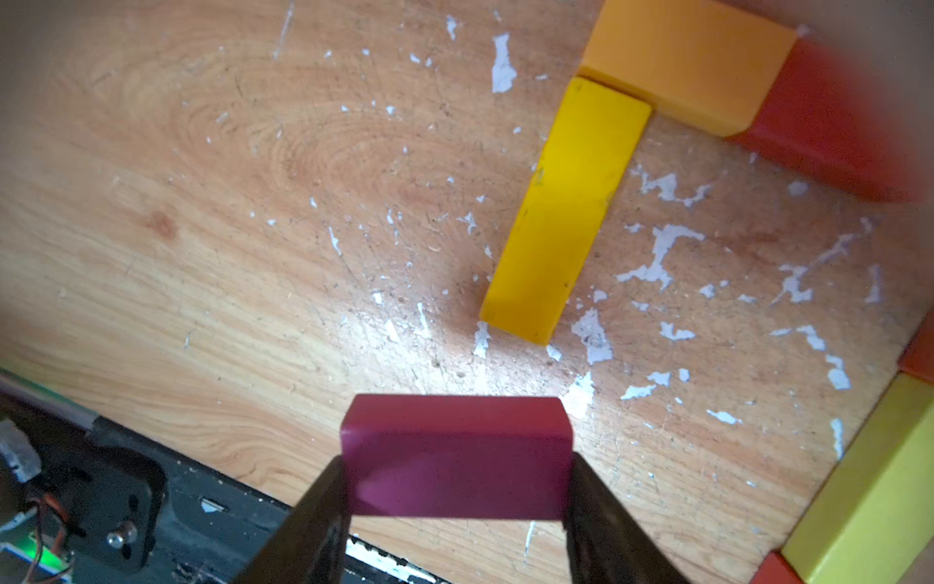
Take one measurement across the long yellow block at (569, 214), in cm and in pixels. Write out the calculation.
Real size ≈ 3.0 cm
Edges: (525, 196), (599, 227)
Apparent size = √((599 - 525)² + (227 - 196)²) = 80 px
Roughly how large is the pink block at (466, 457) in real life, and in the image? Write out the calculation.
Real size ≈ 6.0 cm
Edges: (342, 455), (571, 459)
Apparent size = √((571 - 342)² + (459 - 455)²) = 229 px
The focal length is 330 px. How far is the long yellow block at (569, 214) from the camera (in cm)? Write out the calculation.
Distance = focal length × real size / apparent size = 330 × 3.0 / 80 = 12.4 cm
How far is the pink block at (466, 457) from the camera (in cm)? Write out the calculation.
Distance = focal length × real size / apparent size = 330 × 6.0 / 229 = 8.6 cm
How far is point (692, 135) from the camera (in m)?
0.125
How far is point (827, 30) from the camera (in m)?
0.114
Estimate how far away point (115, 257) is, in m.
0.169
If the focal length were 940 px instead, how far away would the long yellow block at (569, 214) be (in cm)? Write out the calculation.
Distance = focal length × real size / apparent size = 940 × 3.0 / 80 = 35.2 cm
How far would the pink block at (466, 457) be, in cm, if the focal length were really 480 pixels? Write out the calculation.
Distance = focal length × real size / apparent size = 480 × 6.0 / 229 = 12.6 cm
